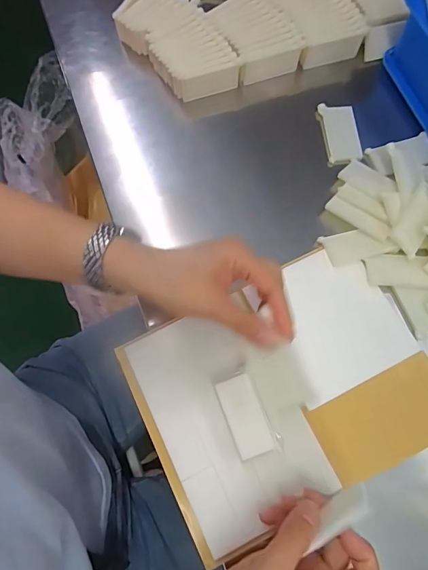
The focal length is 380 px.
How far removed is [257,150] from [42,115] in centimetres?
48.9

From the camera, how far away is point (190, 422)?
0.38 meters

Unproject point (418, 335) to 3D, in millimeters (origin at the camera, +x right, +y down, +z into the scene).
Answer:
(207, 51, 388)

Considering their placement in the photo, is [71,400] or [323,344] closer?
[323,344]

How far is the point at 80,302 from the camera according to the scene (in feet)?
2.78

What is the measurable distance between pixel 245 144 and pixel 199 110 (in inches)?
3.36

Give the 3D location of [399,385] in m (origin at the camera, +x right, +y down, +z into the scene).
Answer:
(0.185, 0.101, 0.383)

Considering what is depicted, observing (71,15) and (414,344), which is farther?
(71,15)

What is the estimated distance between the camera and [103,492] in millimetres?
436

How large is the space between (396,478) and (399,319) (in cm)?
43.2

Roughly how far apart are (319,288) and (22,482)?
310mm

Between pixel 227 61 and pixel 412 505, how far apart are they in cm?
72.7

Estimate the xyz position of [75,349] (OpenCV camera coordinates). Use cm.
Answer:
(-20.6, 9.7, 57.0)

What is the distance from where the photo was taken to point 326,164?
452mm

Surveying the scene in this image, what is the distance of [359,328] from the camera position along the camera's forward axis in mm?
391

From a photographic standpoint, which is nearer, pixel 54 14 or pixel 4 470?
pixel 4 470

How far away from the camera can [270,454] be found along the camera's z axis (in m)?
0.37

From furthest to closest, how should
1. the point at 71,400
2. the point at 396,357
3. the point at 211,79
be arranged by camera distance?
the point at 71,400, the point at 211,79, the point at 396,357

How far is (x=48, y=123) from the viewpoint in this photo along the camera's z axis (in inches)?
28.27

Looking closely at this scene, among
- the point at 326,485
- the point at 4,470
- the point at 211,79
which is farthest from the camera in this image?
the point at 211,79

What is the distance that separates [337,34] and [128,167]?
29.5 cm

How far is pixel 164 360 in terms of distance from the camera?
389 mm

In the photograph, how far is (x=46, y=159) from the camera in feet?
2.46
